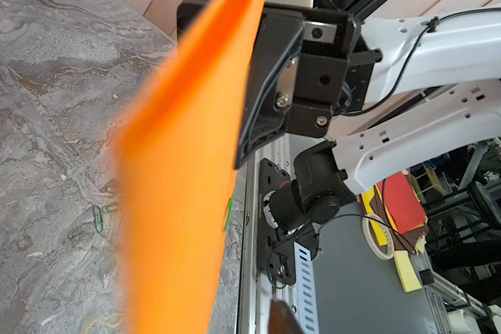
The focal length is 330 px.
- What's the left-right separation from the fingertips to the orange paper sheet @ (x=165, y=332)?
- 1.0 cm to the left.
